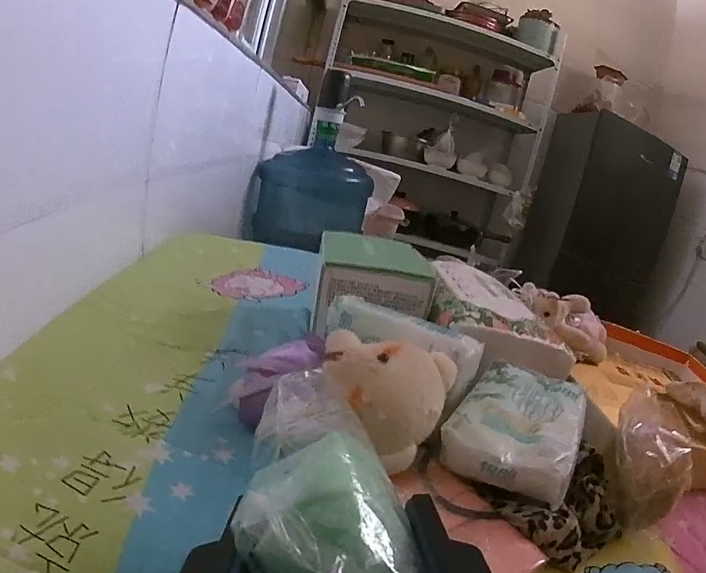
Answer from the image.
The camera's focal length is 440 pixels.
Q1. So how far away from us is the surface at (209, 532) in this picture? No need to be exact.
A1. 129 mm

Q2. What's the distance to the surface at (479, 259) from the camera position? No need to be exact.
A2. 2039 mm

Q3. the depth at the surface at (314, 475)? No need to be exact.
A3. 89 mm

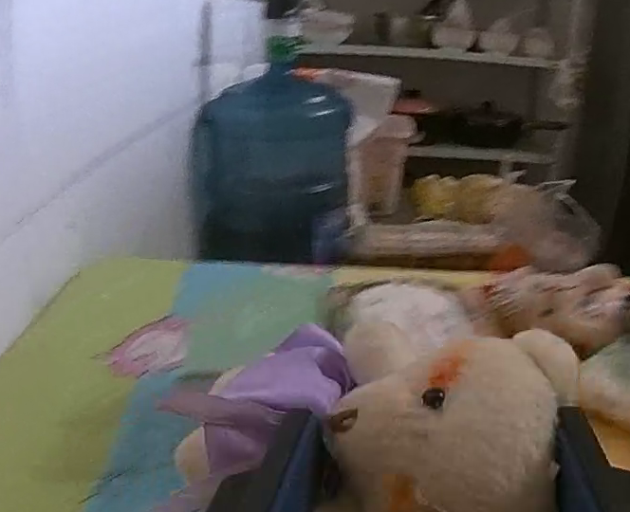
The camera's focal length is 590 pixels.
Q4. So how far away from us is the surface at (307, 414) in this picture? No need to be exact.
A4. 116 mm

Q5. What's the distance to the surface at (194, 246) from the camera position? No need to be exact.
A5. 965 mm

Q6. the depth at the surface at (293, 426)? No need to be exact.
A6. 112 mm

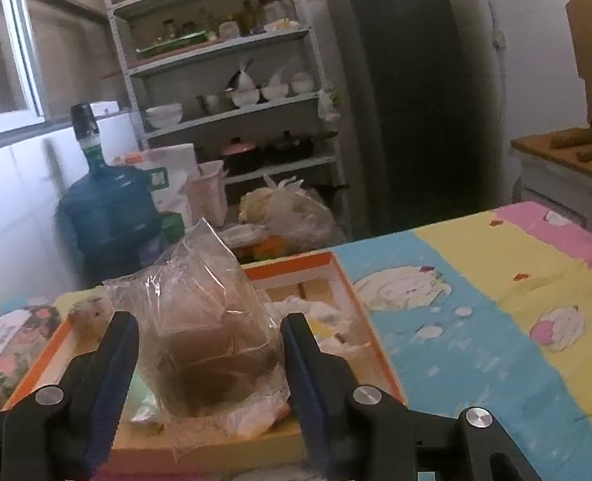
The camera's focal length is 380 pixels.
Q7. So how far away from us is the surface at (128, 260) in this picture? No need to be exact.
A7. 994 mm

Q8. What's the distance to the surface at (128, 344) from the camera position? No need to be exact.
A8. 98 mm

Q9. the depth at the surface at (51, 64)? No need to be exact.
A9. 1210 mm

